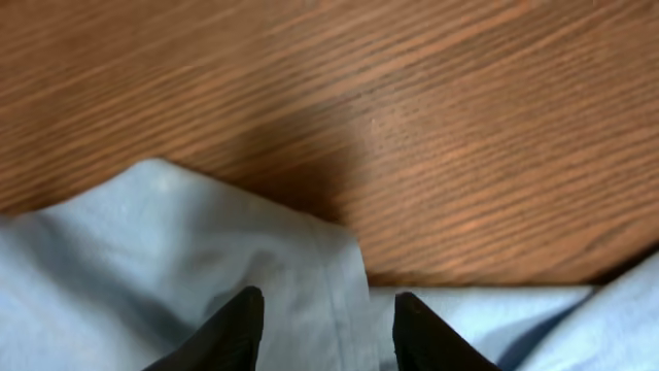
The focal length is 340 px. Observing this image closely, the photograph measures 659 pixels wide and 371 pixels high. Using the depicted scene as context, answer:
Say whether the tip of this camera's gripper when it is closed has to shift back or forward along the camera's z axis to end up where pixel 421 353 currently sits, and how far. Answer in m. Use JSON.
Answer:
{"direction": "back", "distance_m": 0.026}

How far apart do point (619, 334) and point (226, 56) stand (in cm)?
20.7

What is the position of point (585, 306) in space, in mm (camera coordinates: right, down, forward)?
(110, 52, 143)

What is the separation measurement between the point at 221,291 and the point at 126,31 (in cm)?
11.1

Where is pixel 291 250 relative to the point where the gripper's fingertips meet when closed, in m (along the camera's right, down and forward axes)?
(-0.015, -0.008, 0.040)

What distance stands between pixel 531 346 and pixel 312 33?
162mm

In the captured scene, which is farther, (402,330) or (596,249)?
(596,249)

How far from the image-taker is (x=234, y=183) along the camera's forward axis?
139 mm

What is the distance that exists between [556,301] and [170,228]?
0.168 m

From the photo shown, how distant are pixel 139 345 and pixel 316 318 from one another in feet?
0.231

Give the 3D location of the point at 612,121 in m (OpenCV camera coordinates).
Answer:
(0.117, -0.027, 0.138)

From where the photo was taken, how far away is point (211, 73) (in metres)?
0.134

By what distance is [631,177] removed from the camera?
14.0cm

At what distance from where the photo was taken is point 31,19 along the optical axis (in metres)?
0.131

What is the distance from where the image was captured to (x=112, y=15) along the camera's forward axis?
13.2 cm

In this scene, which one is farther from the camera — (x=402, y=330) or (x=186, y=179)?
(x=186, y=179)

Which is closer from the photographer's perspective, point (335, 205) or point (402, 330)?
point (402, 330)

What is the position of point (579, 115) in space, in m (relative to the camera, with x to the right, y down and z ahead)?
(0.103, -0.029, 0.138)

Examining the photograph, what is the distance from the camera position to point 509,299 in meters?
0.144

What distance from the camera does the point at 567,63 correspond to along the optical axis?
13.6cm

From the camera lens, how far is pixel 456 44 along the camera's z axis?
13.4 centimetres

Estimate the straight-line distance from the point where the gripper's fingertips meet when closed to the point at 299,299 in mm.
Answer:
44

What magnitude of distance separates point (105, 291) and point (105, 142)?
6.0 centimetres

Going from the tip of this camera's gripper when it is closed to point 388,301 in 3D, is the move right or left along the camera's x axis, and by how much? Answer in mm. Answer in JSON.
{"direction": "right", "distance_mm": 25}

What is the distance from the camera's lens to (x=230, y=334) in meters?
0.067
